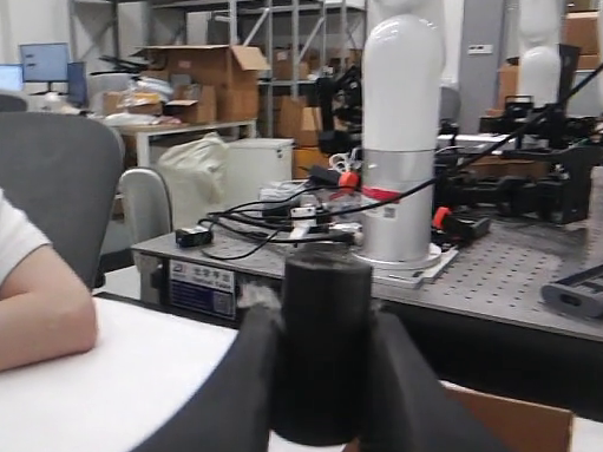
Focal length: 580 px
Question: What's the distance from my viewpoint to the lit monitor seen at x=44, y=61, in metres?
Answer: About 4.3 meters.

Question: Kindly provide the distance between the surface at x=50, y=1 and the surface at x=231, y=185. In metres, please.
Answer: About 2.4 meters.

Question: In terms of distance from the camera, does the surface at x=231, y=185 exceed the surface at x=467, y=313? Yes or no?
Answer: Yes.

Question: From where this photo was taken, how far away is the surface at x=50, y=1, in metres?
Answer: About 4.7 meters.

